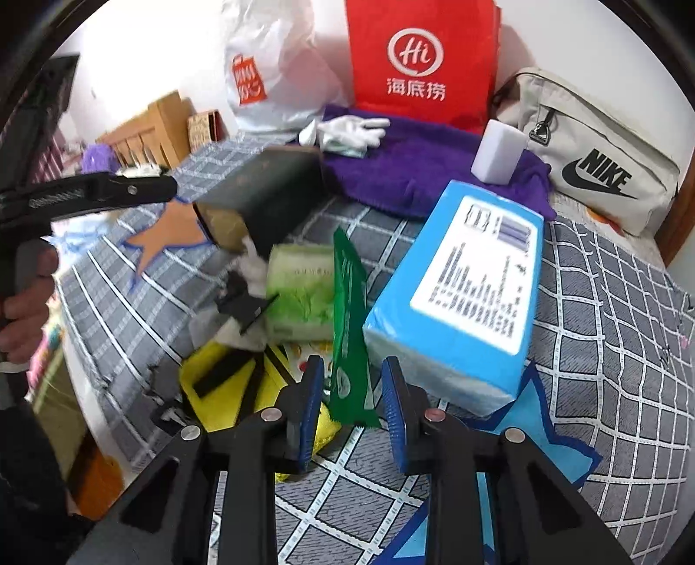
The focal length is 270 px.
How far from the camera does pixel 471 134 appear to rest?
12.61 inches

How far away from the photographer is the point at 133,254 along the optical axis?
26.8cm

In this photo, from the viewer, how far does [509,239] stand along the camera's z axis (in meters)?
0.157

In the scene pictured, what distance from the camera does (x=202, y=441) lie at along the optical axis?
58 mm

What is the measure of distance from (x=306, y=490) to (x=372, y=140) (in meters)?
0.390

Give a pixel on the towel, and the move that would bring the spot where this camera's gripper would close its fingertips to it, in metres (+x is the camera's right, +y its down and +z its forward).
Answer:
(417,169), offset (0.082, -0.198, 0.180)

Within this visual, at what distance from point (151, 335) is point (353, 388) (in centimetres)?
19.6

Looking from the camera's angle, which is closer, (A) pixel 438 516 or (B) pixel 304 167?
(A) pixel 438 516

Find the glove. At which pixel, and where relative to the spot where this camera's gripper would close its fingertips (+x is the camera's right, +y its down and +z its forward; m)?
(348, 131), offset (-0.008, -0.268, 0.197)

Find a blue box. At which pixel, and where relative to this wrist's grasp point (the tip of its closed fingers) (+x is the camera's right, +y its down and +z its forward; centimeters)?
(460, 295), offset (5.6, -3.6, 0.7)

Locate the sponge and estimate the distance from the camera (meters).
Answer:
[497,152], 0.247 meters

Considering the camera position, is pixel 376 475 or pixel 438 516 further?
pixel 376 475

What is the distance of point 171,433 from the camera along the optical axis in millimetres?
146

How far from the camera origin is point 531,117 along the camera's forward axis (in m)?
0.266

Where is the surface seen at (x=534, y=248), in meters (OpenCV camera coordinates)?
(0.126, -0.033, 0.153)

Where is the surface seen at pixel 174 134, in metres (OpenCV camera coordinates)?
(-0.628, -0.568, 0.657)

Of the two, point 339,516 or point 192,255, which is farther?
point 192,255

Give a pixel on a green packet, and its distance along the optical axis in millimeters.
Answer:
(348,330), 145 millimeters

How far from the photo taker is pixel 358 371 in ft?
0.474

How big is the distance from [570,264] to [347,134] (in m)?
0.316

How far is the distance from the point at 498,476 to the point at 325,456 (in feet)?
0.382

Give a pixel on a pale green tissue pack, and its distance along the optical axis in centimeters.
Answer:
[299, 295], 17.5 centimeters

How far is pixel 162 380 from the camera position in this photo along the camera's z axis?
17.1 cm
